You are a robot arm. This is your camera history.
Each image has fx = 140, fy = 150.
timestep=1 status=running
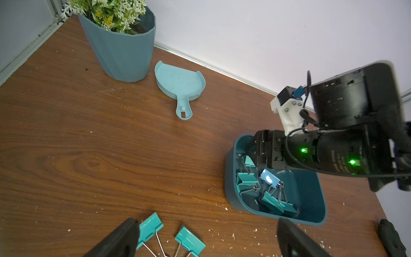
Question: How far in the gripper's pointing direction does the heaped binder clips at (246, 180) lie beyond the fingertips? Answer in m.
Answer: 0.199 meters

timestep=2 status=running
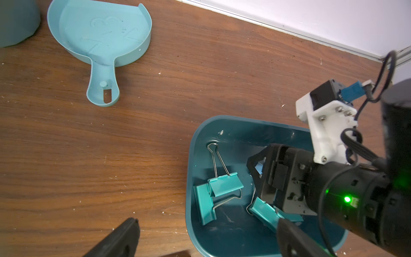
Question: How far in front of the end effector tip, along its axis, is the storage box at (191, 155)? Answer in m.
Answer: 0.086 meters

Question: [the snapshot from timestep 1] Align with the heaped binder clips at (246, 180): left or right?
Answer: right

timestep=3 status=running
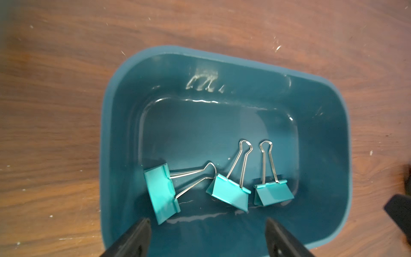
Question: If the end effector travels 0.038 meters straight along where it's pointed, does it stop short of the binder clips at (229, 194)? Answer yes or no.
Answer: yes

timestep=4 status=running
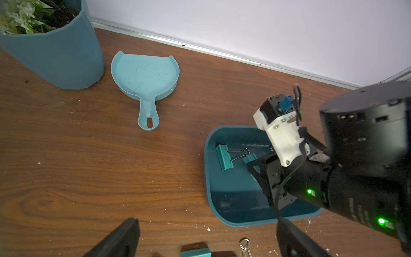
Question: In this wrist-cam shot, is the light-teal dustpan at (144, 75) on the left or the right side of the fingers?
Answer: left

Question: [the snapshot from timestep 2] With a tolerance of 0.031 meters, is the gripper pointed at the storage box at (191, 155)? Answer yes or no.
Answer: yes

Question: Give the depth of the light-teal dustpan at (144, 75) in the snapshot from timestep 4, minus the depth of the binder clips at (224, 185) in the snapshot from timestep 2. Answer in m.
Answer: 0.113 meters

